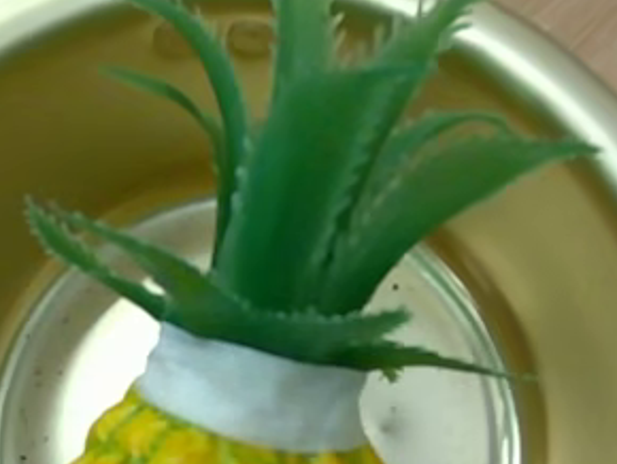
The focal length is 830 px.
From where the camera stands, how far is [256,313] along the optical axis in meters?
0.102

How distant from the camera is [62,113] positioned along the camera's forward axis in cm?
16.5

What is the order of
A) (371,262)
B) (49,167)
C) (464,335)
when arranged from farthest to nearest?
(464,335) > (49,167) > (371,262)

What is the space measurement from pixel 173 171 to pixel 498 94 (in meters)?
0.083

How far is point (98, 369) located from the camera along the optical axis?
194mm

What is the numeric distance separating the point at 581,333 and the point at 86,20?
109mm

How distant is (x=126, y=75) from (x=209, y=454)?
0.081m

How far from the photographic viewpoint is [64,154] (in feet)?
0.572

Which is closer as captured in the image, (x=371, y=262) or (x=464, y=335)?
(x=371, y=262)

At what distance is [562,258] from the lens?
159 millimetres

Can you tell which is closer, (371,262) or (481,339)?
(371,262)

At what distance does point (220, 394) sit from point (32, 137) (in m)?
0.084

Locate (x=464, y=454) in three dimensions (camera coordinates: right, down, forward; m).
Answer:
(0.036, 0.051, 0.187)

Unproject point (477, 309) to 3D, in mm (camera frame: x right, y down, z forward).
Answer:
(40, 19, 196)

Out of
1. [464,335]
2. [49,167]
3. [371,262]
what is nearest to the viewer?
[371,262]

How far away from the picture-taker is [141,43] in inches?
6.22

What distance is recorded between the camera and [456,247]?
0.196m

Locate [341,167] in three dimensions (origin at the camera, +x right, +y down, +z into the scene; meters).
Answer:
(0.004, -0.008, 0.102)

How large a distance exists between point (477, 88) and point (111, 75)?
0.223ft

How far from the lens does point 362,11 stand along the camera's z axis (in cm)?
14.7

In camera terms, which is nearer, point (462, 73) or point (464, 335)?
point (462, 73)

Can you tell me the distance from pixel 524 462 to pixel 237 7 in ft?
0.380

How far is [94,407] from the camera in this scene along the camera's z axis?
19.0 centimetres
